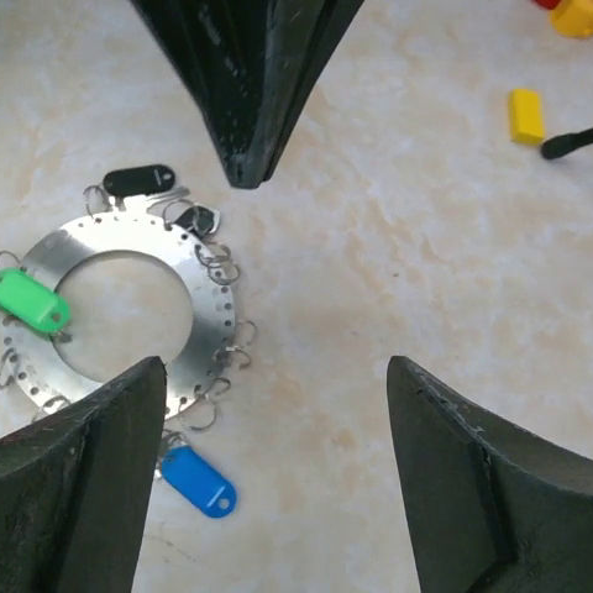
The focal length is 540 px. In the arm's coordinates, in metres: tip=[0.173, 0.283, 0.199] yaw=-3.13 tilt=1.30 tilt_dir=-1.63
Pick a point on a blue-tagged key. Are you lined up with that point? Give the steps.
Blue-tagged key: at (190, 475)
Spot straight below the gripper: (205, 459)
Offset right in the image ≈ -0.008 m
Offset up in the image ≈ -0.010 m
Image right, in the arm's axes = (cos(yaw), sin(yaw)) = (cos(-3.13), sin(-3.13)) = (-1.000, -0.012)
Image up, in the arm's axes = (-sin(yaw), cos(yaw)) = (0.012, -1.000)
Move = offset right × image right + offset up × image up = -0.008 × (-1.000, -0.012) + (-0.010) × (0.012, -1.000) = (0.008, 0.010) m
Goal = tip + move = (0.173, 0.283) + (0.008, 0.010) = (0.181, 0.293) m
Distance to move = √(0.008² + 0.010²) = 0.013 m
Lined up (within 0.02 m)? 0.013 < 0.02, so yes
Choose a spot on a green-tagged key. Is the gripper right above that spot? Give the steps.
Green-tagged key: at (19, 295)
Spot straight below the gripper: (205, 459)
Offset right in the image ≈ -0.113 m
Offset up in the image ≈ 0.083 m
Image right, in the arm's axes = (cos(yaw), sin(yaw)) = (cos(-3.13), sin(-3.13)) = (-1.000, -0.012)
Image up, in the arm's axes = (-sin(yaw), cos(yaw)) = (0.012, -1.000)
Move = offset right × image right + offset up × image up = -0.113 × (-1.000, -0.012) + 0.083 × (0.012, -1.000) = (0.114, -0.082) m
Goal = tip + move = (0.173, 0.283) + (0.114, -0.082) = (0.287, 0.201) m
Distance to move = √(0.114² + (-0.082)²) = 0.140 m
Lined up (within 0.02 m)? 0.140 ≥ 0.02, so no
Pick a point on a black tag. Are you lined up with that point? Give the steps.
Black tag: at (150, 179)
Spot straight below the gripper: (205, 459)
Offset right in the image ≈ -0.050 m
Offset up in the image ≈ 0.183 m
Image right, in the arm's axes = (cos(yaw), sin(yaw)) = (cos(-3.13), sin(-3.13)) = (-1.000, -0.012)
Image up, in the arm's axes = (-sin(yaw), cos(yaw)) = (0.012, -1.000)
Move = offset right × image right + offset up × image up = -0.050 × (-1.000, -0.012) + 0.183 × (0.012, -1.000) = (0.052, -0.182) m
Goal = tip + move = (0.173, 0.283) + (0.052, -0.182) = (0.225, 0.101) m
Distance to move = √(0.052² + (-0.182)²) = 0.189 m
Lined up (within 0.02 m)? 0.189 ≥ 0.02, so no
